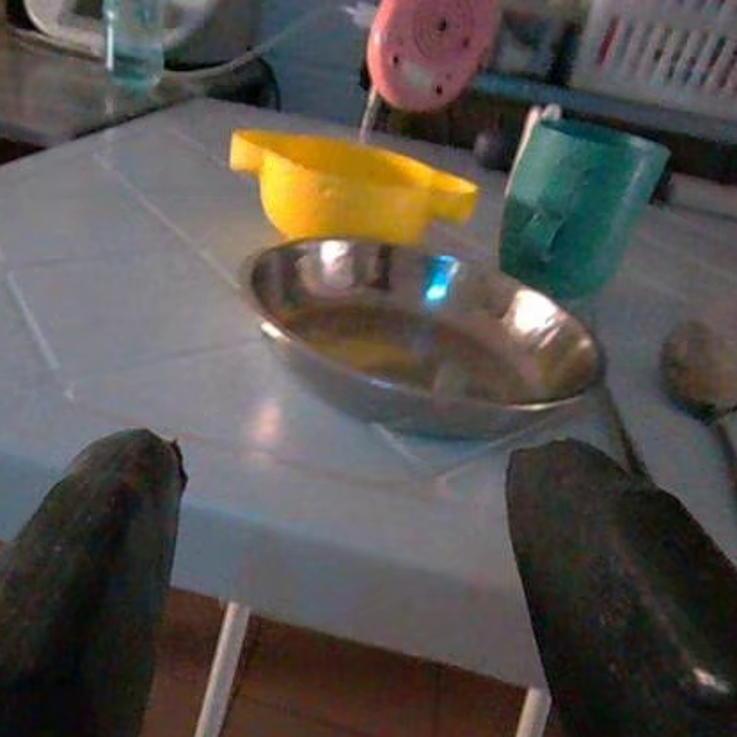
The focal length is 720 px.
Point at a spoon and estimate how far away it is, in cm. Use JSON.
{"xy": [698, 359], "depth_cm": 35.9}
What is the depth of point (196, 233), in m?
0.433
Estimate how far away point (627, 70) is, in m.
0.792
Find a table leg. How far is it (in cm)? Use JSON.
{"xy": [215, 700], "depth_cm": 74.2}
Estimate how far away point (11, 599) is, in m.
0.062
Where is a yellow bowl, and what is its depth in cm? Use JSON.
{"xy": [327, 187], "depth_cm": 37.1}
